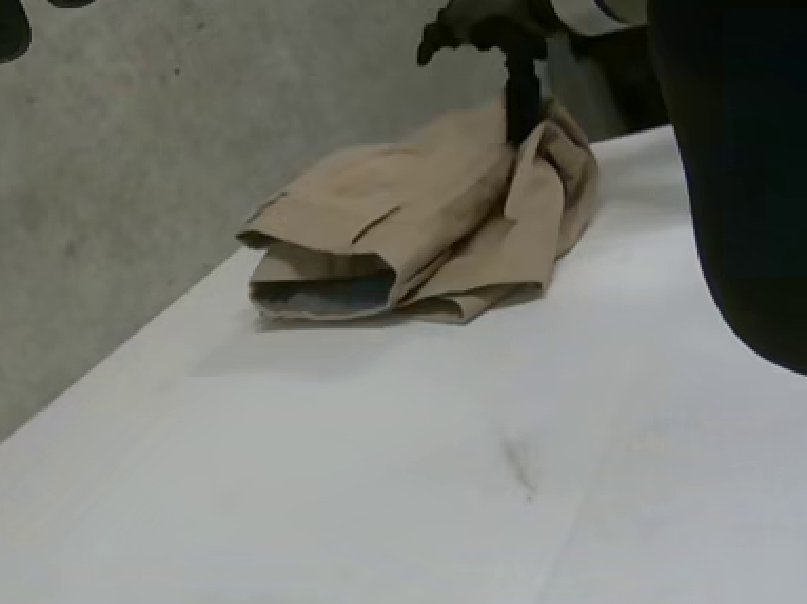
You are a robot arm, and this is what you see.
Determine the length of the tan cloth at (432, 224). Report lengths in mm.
269 mm.
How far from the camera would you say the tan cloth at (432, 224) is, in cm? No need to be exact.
Somewhere near 55 cm.
